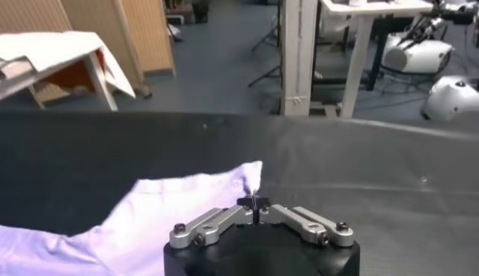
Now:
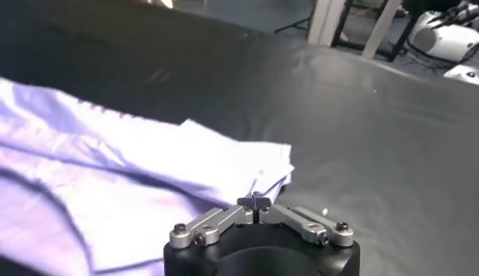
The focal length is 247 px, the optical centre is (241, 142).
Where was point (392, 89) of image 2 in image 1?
[447, 168]
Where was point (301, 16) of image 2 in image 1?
[272, 65]
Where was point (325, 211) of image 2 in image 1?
out of view
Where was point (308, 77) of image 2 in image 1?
[311, 182]
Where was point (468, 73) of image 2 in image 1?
[457, 84]
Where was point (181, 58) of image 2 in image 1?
[105, 197]
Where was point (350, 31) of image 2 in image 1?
[322, 68]
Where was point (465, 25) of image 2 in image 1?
[428, 39]
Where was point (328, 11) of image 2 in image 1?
[298, 59]
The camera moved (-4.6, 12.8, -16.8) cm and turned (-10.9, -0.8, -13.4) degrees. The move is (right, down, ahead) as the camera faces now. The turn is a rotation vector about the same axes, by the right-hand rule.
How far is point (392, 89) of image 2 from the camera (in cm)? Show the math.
Match in image 1: (447, 168)
Lens distortion: small
With the camera's turn undone = (447, 168) rotated by (10.9, 0.8, 13.4) degrees = (443, 168)
Shift in y = 168 - 89 = 79 px
Pixels from centre = 168 - 142 = 26 px
Depth = (focal length · move down - pixels from centre · move ahead) / shift = (247 · 12.8 - 26 · (-16.8)) / 79 = (3161.6 - (-436.8)) / 79 = 3598.4 / 79 = 45.5 cm
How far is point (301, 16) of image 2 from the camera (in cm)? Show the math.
Match in image 1: (272, 65)
Lens distortion: small
With the camera's turn undone = (272, 65) rotated by (10.9, 0.8, 13.4) degrees = (302, 21)
Shift in y = 21 - 16 = 5 px, too small to triangulate
Depth ≈ 261.0 cm
